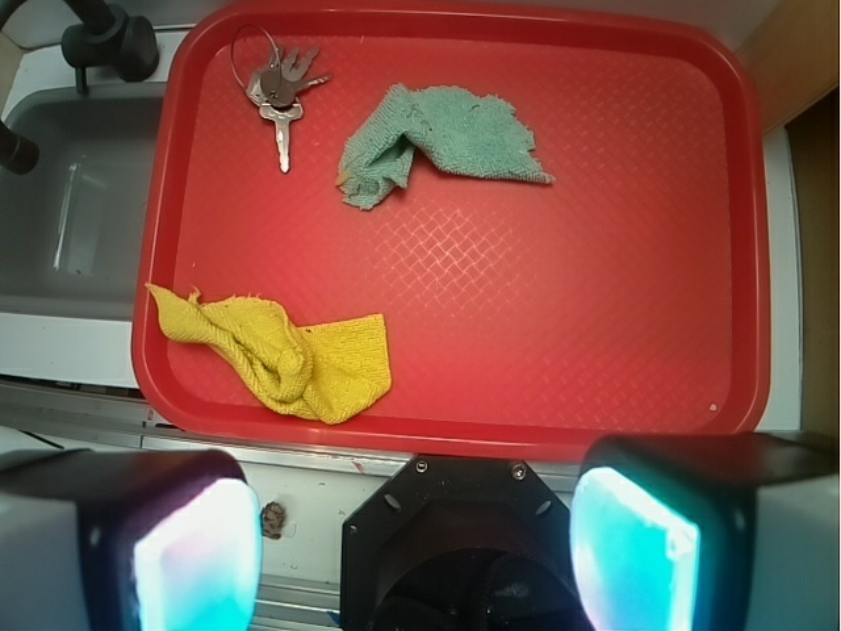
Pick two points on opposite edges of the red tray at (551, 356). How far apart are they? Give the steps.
Physical size ≈ 42.6 cm
Edges: (149, 207), (767, 249)
Size in pixels = sqrt((767 - 149)^2 + (249 - 207)^2) = 619 px
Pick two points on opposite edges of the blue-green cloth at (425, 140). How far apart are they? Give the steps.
Physical size ≈ 12.9 cm
Edges: (344, 152), (526, 126)
Size in pixels = sqrt((526 - 344)^2 + (152 - 126)^2) = 184 px
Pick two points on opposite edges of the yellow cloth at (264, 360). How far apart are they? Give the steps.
Physical size ≈ 6.5 cm
Edges: (259, 400), (273, 301)
Size in pixels = sqrt((273 - 259)^2 + (400 - 301)^2) = 100 px
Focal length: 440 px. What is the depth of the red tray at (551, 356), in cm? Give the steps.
Distance from the camera = focal length * physical size / size in pixels = 440 * 42.6 / 619 = 30.3 cm
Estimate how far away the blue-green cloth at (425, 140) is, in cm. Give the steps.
Distance from the camera = focal length * physical size / size in pixels = 440 * 12.9 / 184 = 30.8 cm
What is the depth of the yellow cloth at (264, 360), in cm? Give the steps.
Distance from the camera = focal length * physical size / size in pixels = 440 * 6.5 / 100 = 28.6 cm
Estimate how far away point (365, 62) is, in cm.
31.0
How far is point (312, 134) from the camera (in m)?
0.31
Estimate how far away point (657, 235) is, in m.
0.29
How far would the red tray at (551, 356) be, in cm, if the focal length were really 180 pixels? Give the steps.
Distance from the camera = focal length * physical size / size in pixels = 180 * 42.6 / 619 = 12.4 cm
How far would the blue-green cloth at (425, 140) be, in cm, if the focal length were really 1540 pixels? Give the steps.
Distance from the camera = focal length * physical size / size in pixels = 1540 * 12.9 / 184 = 108.0 cm
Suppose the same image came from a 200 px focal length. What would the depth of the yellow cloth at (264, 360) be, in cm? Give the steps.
Distance from the camera = focal length * physical size / size in pixels = 200 * 6.5 / 100 = 13.0 cm
